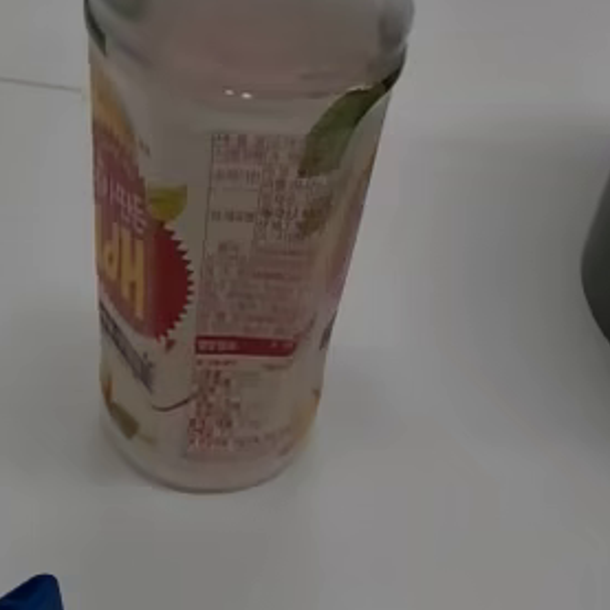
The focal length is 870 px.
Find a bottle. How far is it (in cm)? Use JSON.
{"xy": [249, 9], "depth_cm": 15.7}
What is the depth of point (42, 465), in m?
0.260
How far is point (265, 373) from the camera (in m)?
0.233
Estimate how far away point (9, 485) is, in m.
0.254
